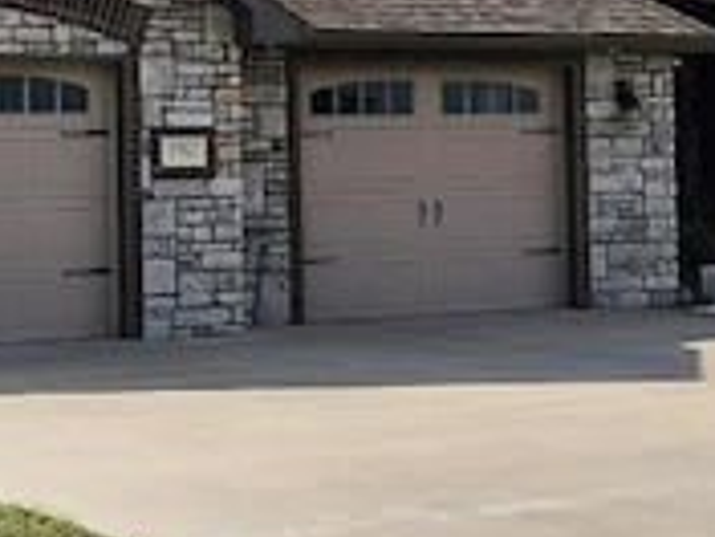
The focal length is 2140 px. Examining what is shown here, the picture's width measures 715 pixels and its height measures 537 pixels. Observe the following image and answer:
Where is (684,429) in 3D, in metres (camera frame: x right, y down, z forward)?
(1.78, 0.87, 11.63)

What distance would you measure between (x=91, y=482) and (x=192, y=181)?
755cm

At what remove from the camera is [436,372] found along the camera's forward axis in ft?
48.6

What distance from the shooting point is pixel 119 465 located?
419 inches

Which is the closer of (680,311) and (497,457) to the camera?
(497,457)

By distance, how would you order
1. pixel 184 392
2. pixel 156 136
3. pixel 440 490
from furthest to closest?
pixel 156 136 > pixel 184 392 > pixel 440 490

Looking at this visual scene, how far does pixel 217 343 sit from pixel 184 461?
6.29 meters

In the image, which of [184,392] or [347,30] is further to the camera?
[347,30]

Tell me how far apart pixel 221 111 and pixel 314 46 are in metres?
1.03

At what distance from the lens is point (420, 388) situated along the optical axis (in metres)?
13.8

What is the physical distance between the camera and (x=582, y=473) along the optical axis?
33.3ft

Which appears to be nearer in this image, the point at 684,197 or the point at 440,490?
the point at 440,490

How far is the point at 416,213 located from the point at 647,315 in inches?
90.0

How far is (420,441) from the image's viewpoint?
11.4m

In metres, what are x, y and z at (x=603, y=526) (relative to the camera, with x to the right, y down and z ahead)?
(1.01, 1.05, 8.78)

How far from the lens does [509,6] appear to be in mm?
19083

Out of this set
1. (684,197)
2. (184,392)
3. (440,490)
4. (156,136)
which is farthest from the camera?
(684,197)

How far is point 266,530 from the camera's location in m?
8.81

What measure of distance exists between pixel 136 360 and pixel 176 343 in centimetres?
128

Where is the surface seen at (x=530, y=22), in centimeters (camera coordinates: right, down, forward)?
(153, -217, 1885)

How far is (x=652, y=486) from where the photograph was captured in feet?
32.0

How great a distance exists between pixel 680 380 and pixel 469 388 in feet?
4.61

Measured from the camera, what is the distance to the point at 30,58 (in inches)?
660
